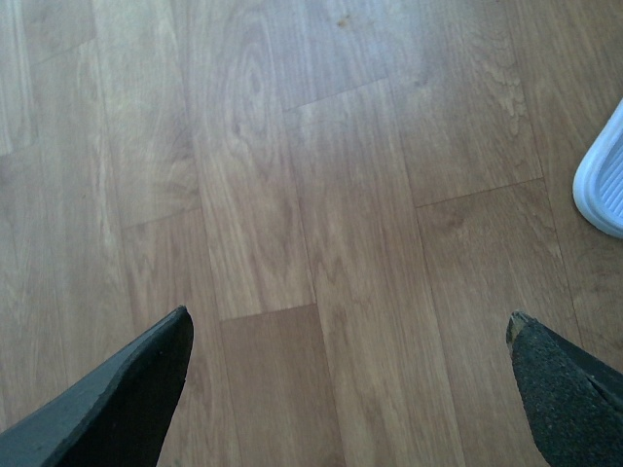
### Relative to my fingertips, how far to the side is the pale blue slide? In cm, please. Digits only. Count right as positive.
21

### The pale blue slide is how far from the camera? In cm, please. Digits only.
29

